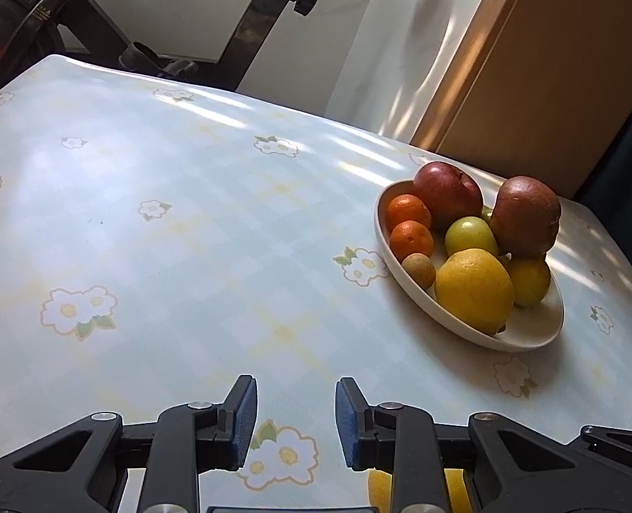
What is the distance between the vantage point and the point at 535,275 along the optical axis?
34.7 cm

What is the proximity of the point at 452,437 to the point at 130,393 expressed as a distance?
0.552 ft

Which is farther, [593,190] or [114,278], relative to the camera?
[593,190]

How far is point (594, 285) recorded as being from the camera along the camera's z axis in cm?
47.1

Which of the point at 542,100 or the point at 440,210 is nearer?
the point at 440,210

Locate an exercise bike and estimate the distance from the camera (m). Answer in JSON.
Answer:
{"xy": [9, 21], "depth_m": 0.602}

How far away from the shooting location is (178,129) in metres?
0.40

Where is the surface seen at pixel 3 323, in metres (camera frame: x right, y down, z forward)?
(-0.174, 0.035, 0.196)

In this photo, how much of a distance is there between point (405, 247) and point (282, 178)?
0.430 ft

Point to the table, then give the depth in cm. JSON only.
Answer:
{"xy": [97, 237], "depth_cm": 26.6}

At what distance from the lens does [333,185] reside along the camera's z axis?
40.9cm

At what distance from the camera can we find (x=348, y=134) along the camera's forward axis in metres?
0.51

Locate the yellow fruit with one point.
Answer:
(378, 489)

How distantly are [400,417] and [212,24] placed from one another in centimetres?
111.8

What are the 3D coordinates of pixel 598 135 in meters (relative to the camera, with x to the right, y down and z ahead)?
(0.478, -0.210, 0.605)

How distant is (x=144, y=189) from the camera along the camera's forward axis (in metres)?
0.32

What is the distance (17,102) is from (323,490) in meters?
0.44

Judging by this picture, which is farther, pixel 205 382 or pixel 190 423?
pixel 205 382

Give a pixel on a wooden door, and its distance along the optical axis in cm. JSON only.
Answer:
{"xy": [536, 33], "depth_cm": 48.3}

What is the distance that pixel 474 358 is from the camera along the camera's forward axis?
0.31m

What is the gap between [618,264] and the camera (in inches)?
21.97
